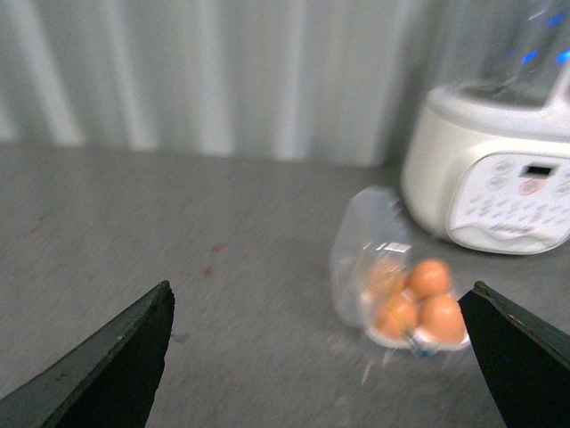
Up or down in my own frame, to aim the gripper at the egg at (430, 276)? down
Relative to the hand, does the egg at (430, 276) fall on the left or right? right
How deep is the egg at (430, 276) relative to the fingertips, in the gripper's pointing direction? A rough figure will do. roughly 8 inches
